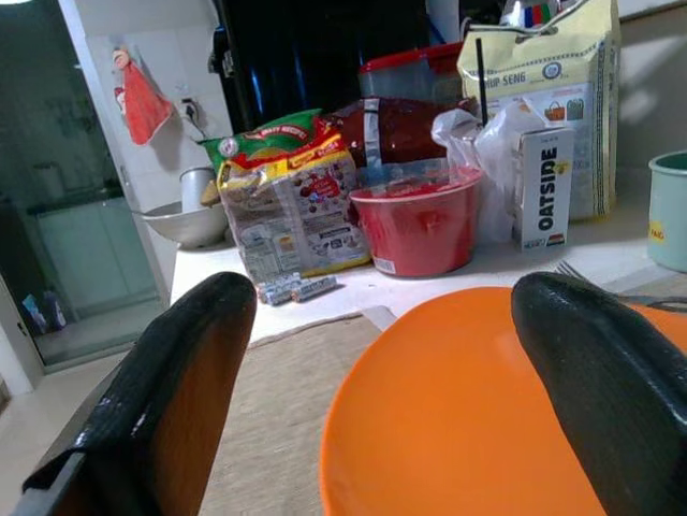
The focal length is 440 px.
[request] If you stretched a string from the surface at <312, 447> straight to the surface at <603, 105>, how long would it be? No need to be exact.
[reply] 0.43 meters.
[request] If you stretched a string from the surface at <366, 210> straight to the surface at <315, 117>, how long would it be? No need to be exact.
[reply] 0.15 meters.
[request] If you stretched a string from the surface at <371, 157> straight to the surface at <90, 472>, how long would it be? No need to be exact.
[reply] 0.48 meters.
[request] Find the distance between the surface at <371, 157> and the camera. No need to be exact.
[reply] 0.50 meters.
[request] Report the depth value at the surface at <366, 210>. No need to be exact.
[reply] 0.41 meters.
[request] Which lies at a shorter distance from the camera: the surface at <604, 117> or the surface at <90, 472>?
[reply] The surface at <90, 472>.
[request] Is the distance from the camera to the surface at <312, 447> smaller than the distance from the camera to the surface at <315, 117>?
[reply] Yes.
